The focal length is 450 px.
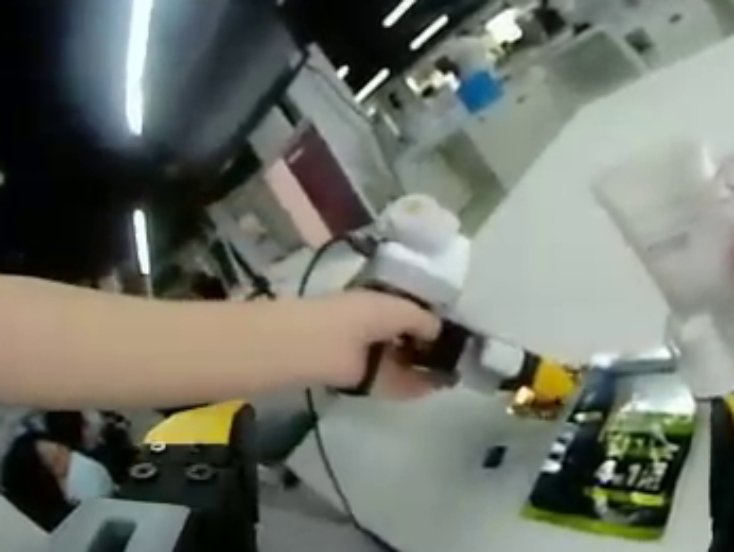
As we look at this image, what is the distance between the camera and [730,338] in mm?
143

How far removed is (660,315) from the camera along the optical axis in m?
0.331

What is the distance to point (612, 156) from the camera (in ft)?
2.286

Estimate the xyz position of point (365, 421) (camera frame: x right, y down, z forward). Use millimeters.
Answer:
(-9, 196, 589)

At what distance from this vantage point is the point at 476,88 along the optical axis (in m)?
2.989

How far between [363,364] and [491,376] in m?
0.089

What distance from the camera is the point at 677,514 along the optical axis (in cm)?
19.1

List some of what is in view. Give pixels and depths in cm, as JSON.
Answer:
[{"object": "green sachet", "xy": [626, 468], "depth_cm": 24.6}]

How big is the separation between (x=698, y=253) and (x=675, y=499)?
0.156 meters

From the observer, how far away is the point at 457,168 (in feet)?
12.003

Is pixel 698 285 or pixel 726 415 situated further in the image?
pixel 698 285

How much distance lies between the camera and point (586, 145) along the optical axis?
33.37 inches

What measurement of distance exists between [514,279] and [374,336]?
36.9 centimetres

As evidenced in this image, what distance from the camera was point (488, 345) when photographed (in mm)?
299

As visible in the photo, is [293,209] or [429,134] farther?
[429,134]

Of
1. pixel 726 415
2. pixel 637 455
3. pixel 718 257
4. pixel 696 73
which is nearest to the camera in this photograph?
pixel 726 415

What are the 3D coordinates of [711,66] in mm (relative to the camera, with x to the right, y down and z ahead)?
(708, -431, 661)

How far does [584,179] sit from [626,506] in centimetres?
62.5
